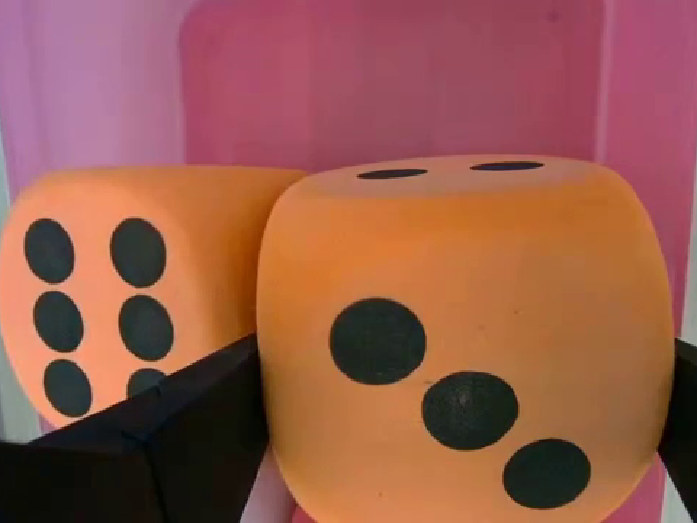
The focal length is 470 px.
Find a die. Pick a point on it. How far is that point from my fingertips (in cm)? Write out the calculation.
Where the fingertips would meet: at (447, 348), depth ≈ 11.0 cm
Die: at (465, 321), depth ≈ 7.8 cm
Forward = object depth - fingertip depth = 7.8 - 11.0 = -3.2 cm
Right of the fingertips ≈ 0.0 cm
Down from the fingertips ≈ -1.0 cm
Total distance = √(forward² + right² + down²) = √((-3.2)² + 0.0² + (-1.0)²) = 3.4 cm
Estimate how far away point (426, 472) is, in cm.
8.7
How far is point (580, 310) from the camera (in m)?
0.080
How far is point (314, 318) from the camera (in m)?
0.082
